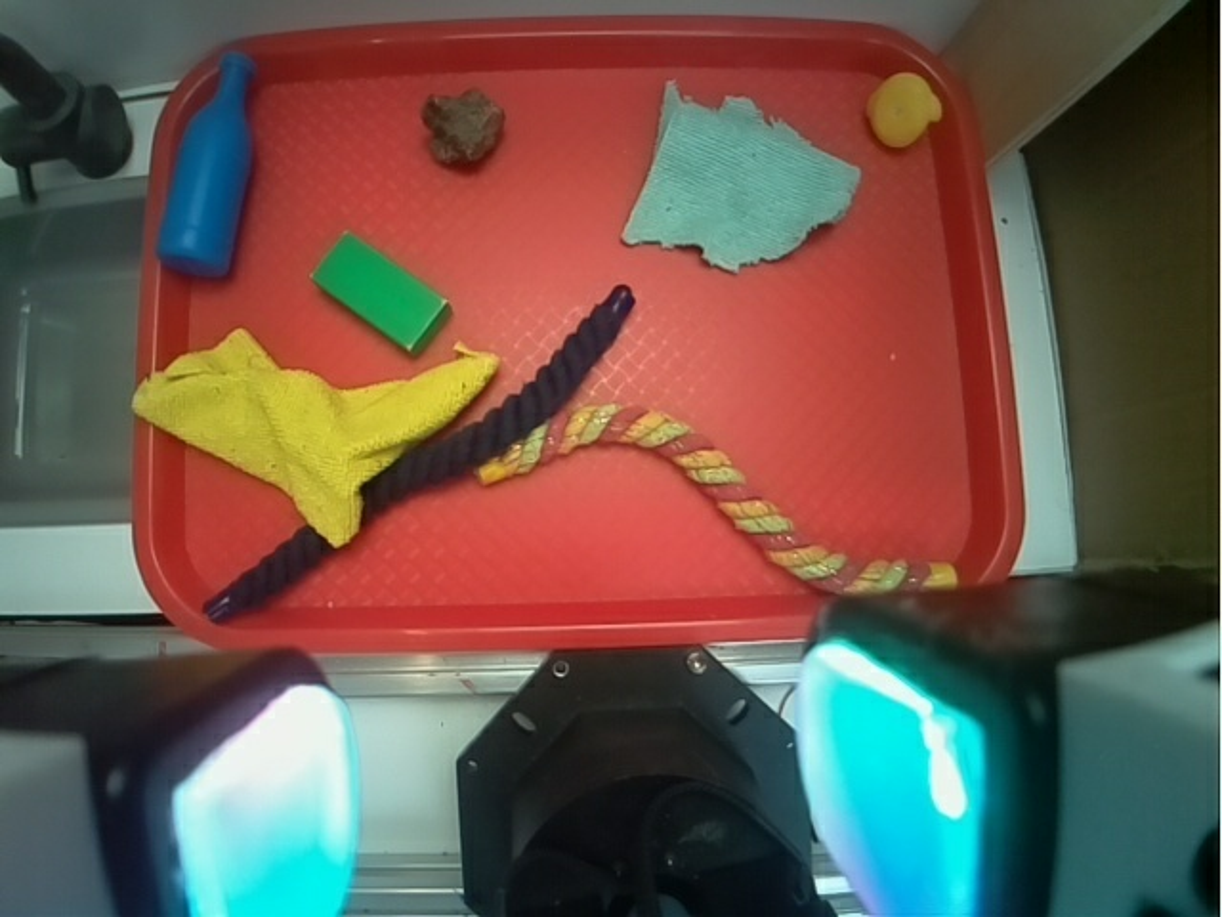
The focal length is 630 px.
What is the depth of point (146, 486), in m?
0.286
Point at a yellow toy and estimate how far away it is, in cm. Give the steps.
Pixel: (905, 109)
Edges: (874, 135), (928, 84)
Apparent span = sqrt((928 - 874)^2 + (135 - 84)^2) = 74 px
Real span: about 3.7 cm
Distance from the camera = focal length * real span / apparent span = 630 * 3.7 / 74 = 31.5 cm
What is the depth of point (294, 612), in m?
0.292
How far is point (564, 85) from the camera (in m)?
0.320
